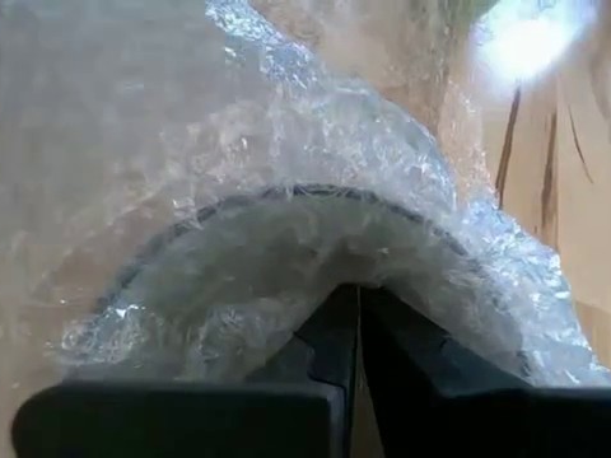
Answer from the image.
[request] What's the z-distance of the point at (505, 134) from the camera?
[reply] around 0.282 m
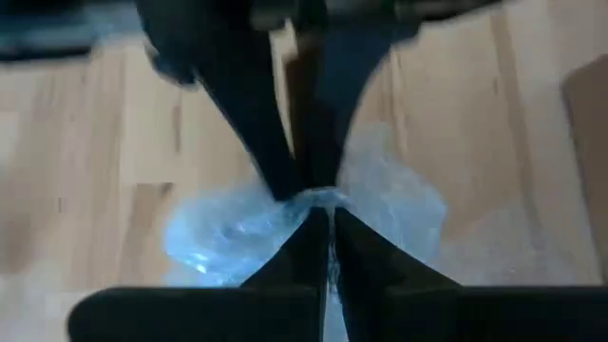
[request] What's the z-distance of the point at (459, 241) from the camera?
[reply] around 0.226 m
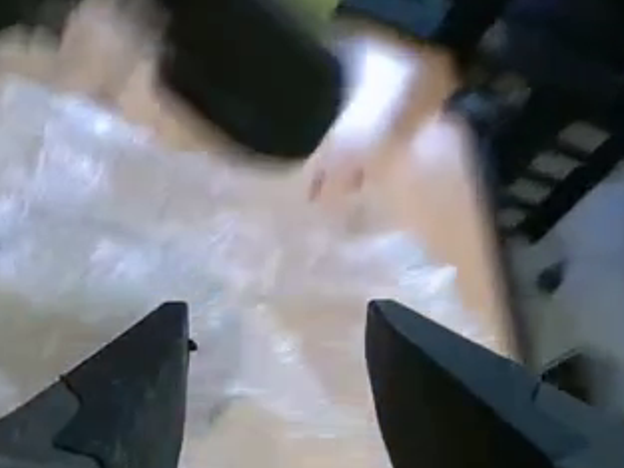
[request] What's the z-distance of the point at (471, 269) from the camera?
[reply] around 0.467 m
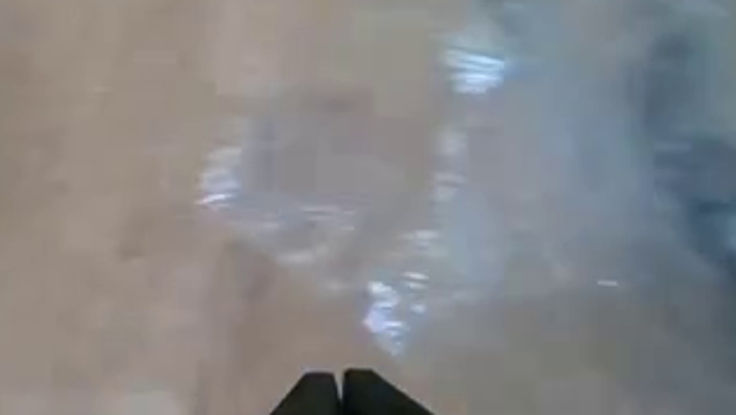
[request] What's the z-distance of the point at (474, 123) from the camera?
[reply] around 0.184 m
